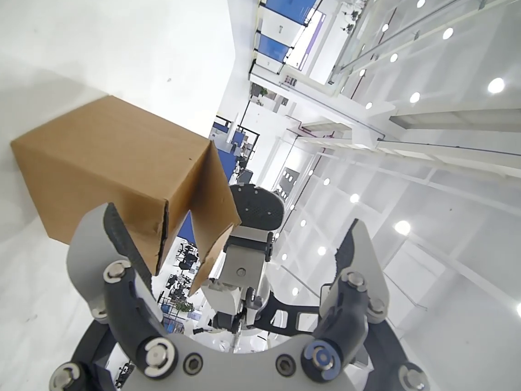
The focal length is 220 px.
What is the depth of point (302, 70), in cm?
706.7
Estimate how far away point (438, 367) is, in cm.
559.8
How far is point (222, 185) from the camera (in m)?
0.139
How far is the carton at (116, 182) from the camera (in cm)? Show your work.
Physical size ≈ 11.5 cm
Edge pixels: (16, 138), (227, 231)
Apparent size = √((227 − 16)² + (231 − 138)²) = 231 px
Distance from the camera = focal length × physical size ÷ apparent size = 220 × 11.5 ÷ 231 = 11.0 cm
